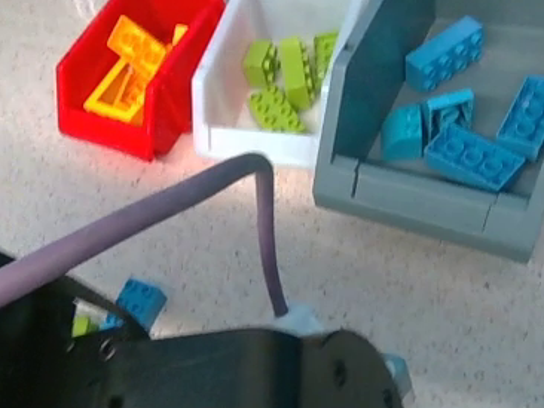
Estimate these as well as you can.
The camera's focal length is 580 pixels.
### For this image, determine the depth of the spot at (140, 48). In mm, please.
572 millimeters.

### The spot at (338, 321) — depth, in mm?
431 millimeters.

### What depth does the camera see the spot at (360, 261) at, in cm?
45.5 centimeters.

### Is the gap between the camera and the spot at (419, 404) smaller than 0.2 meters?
No.

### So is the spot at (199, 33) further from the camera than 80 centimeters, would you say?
No.

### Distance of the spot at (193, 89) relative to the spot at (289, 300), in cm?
19.3 centimeters.

